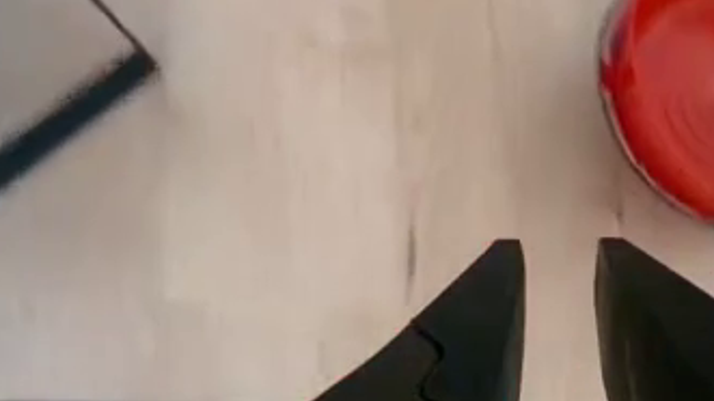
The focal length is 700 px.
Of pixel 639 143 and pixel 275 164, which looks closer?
pixel 639 143

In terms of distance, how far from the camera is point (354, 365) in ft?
0.90

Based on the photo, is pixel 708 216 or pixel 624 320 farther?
pixel 708 216

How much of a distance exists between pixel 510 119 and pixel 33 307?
0.650 ft

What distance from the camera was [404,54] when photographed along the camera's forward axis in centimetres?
30.0

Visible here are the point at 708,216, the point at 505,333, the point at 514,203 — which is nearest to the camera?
the point at 505,333

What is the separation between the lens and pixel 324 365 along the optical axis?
276 millimetres

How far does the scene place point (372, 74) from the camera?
299 millimetres

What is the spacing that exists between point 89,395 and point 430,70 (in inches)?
7.11

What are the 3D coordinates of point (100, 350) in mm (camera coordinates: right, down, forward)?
(-93, 55, 281)

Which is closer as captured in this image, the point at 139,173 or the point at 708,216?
the point at 708,216

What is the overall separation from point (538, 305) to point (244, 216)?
0.12m

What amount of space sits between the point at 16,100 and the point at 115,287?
88 mm

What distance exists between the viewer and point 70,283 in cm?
28.7

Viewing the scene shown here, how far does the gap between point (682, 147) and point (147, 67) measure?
0.719 feet

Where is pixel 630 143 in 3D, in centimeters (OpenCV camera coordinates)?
(9.8, -2.0, 23.7)

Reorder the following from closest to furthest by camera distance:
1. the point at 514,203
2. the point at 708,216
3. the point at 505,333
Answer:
the point at 505,333
the point at 708,216
the point at 514,203

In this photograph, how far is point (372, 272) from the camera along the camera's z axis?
0.925 ft

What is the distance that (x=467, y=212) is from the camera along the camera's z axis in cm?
28.5

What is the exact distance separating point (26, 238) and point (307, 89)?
0.395 ft

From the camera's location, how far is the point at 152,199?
292mm

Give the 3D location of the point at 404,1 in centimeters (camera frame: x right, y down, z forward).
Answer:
(2.1, -8.8, 30.5)

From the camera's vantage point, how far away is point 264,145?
0.29 meters
